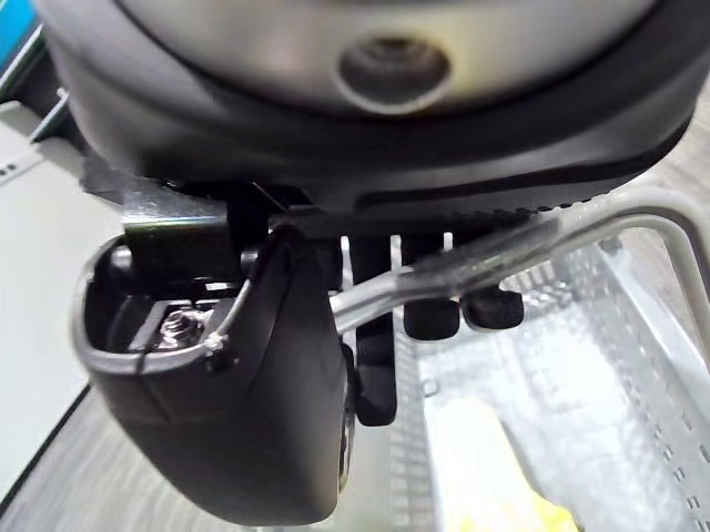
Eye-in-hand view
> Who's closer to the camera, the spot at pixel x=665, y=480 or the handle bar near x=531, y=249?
handle bar near x=531, y=249
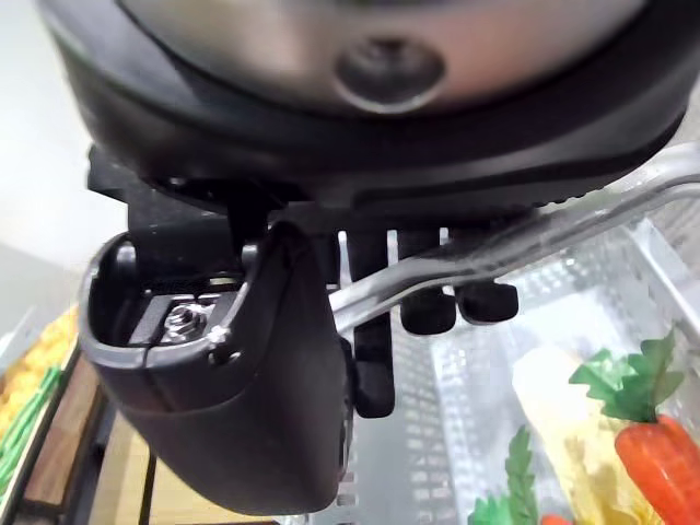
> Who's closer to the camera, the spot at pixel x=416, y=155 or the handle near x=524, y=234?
spot at pixel x=416, y=155
